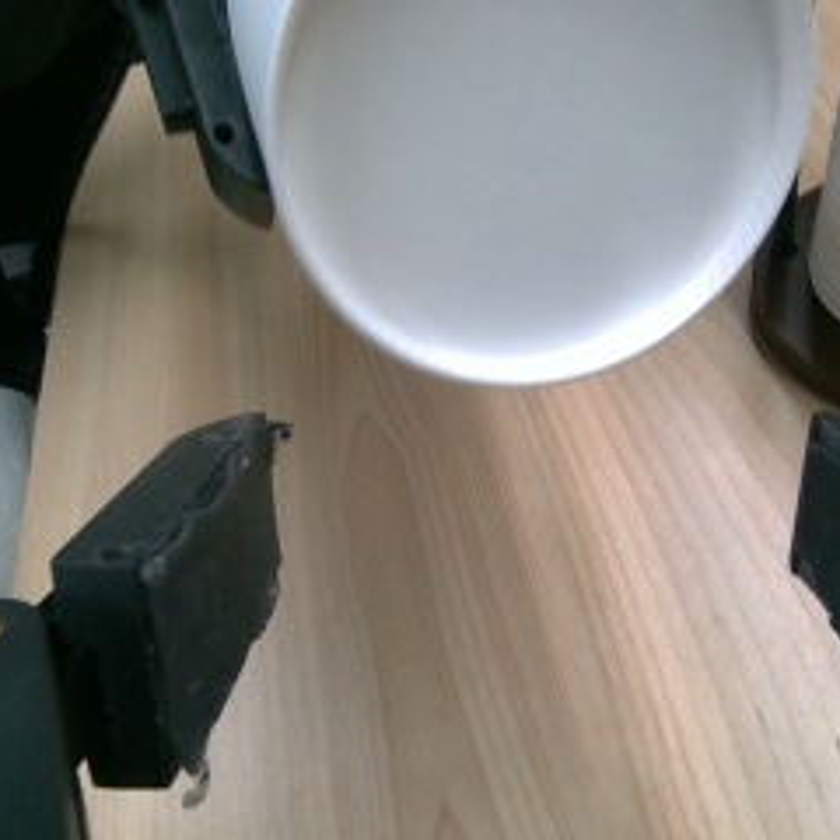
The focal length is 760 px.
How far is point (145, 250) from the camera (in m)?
0.34
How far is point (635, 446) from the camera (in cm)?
23.2
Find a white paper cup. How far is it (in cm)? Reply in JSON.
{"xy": [533, 152], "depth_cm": 7.6}
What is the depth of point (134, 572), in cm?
6.3
